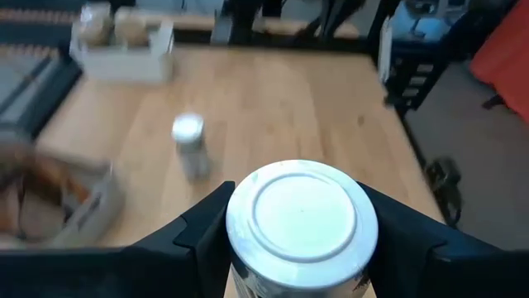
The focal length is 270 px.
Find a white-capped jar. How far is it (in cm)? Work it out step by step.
Pixel: (291, 223)
Edges: (226, 228), (378, 228)
Span in the image = 378 - 226 = 152 px
Actual span: about 4.3 cm
Depth = focal length * actual span / span in the image = 270 * 4.3 / 152 = 7.6 cm
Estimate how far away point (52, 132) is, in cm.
50.5
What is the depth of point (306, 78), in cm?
66.6
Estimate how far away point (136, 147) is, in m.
0.496
